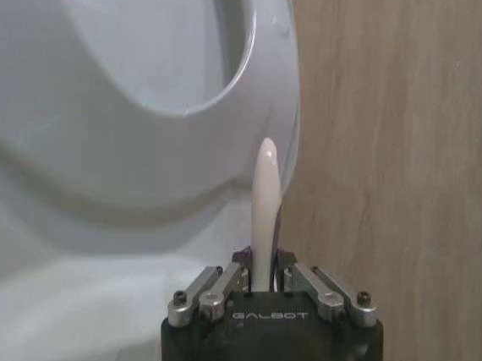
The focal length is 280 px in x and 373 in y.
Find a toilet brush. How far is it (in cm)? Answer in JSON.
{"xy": [265, 210], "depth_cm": 19.7}
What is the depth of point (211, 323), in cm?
11.7
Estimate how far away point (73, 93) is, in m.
0.20
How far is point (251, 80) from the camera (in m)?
0.31
